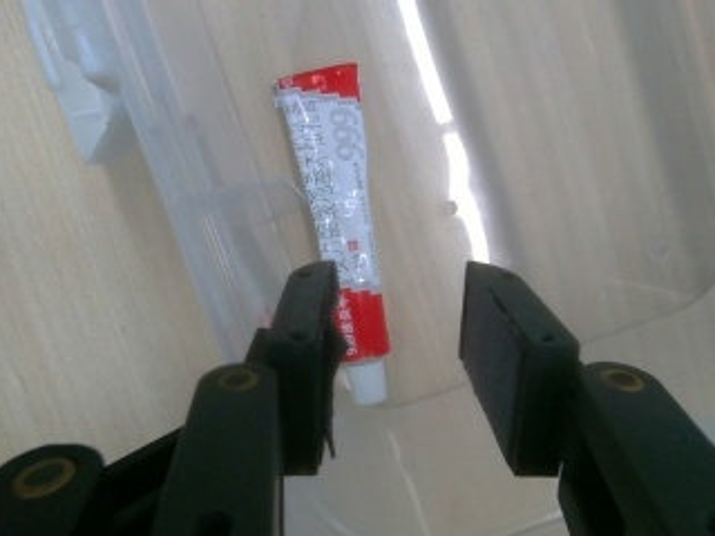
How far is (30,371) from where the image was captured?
200 mm

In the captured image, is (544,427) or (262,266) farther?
(262,266)

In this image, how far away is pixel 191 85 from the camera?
19.3cm

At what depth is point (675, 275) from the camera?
20.8 cm

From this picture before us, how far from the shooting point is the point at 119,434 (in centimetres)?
20.4

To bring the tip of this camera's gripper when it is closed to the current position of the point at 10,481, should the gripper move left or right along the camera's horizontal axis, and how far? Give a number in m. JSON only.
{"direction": "left", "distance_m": 0.047}

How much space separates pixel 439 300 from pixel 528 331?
0.424ft

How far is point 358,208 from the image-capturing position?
0.598 feet

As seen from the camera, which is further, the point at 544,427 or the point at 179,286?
the point at 179,286

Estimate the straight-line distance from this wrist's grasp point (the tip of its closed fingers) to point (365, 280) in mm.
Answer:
70

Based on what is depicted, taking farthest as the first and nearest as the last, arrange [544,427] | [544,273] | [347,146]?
[544,273] > [347,146] > [544,427]

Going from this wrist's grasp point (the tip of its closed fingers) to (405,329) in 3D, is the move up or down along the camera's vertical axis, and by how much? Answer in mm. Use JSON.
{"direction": "down", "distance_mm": 19}

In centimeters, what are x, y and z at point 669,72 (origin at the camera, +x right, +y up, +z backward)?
(12.8, 8.1, -19.9)

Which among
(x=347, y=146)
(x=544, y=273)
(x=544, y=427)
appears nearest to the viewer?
(x=544, y=427)

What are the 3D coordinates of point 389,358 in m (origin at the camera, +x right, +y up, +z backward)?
(0.014, -0.038, -0.205)

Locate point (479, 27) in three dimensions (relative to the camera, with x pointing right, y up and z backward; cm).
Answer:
(4.9, 9.7, -19.5)

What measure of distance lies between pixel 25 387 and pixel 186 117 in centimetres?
13.1

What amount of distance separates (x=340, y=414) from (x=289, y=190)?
0.096 meters

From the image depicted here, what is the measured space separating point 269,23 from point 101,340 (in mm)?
146

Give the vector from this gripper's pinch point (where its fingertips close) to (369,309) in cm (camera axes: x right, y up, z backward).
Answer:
(-0.4, -0.9, -7.0)

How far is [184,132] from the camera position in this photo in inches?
7.65

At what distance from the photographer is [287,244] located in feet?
0.655

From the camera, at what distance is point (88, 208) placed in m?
0.196

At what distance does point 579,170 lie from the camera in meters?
0.202

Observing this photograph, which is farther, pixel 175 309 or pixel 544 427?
pixel 175 309

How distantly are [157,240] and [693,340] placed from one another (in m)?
0.232

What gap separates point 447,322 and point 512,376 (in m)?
0.130
